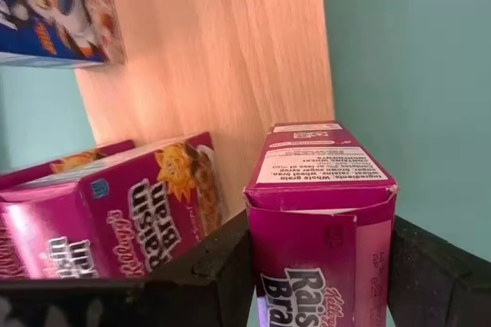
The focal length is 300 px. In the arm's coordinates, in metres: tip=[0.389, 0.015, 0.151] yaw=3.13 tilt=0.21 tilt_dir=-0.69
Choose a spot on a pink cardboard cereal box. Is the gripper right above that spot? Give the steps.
Pink cardboard cereal box: at (9, 269)
Going straight down, the gripper lands at: (315, 218)
Offset right in the image ≈ -0.150 m
Offset up in the image ≈ -0.037 m
Image right, in the arm's axes = (cos(yaw), sin(yaw)) = (cos(3.13), sin(3.13)) = (-1.000, 0.012)
Image up, in the arm's axes = (-sin(yaw), cos(yaw)) = (-0.012, -1.000)
Move = offset right × image right + offset up × image up = -0.150 × (-1.000, 0.012) + (-0.037) × (-0.012, -1.000) = (0.150, 0.035) m
New position = tip + move = (0.389, 0.015) + (0.150, 0.035) = (0.539, 0.050) m
Length of the move = √(0.150² + 0.035²) = 0.154 m
Lined up (within 0.02 m)? 0.154 ≥ 0.02, so no
